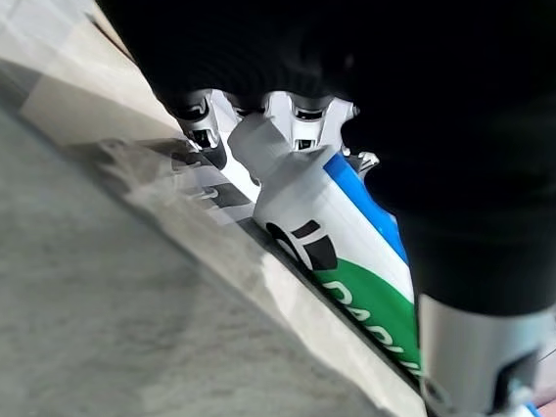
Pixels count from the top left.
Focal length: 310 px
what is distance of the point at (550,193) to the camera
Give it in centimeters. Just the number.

4.9

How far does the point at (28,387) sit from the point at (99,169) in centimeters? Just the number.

6.9

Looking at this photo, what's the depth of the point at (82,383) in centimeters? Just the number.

6.7

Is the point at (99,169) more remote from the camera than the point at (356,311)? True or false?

false

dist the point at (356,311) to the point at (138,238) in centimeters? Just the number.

10.6

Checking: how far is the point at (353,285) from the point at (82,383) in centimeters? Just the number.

10.9

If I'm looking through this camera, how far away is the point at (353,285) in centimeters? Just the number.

14.2

